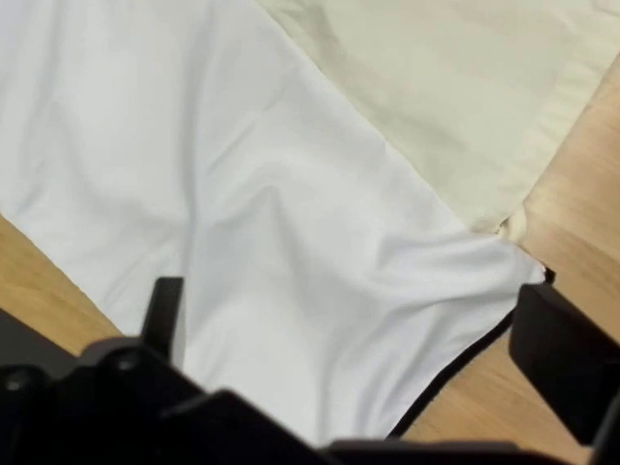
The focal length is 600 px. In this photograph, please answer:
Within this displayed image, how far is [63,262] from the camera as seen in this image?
542 mm

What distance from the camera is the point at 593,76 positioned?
17.49 inches

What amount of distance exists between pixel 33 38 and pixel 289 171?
9.96 inches

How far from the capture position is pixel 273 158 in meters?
0.499

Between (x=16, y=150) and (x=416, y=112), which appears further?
(x=16, y=150)

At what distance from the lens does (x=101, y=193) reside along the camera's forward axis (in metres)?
0.523

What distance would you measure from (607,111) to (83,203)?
0.426m

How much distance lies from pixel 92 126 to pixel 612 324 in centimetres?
45.1

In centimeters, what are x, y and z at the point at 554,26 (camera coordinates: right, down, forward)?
(17.0, -14.5, 44.7)

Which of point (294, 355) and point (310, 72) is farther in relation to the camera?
point (294, 355)

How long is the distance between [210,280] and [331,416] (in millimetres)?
160

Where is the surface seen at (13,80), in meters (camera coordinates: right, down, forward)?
(-0.265, -0.136, 0.513)

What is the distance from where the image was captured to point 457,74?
18.24 inches

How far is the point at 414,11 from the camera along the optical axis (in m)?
0.462

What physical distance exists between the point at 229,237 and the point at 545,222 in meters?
0.249

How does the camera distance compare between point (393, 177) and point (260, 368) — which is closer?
point (393, 177)

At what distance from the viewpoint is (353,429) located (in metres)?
0.526

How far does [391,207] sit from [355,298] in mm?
81

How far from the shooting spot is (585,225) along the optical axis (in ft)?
1.563

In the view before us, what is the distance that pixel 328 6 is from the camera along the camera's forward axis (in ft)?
1.546

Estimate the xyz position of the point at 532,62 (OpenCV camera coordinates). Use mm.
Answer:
(157, -122, 452)
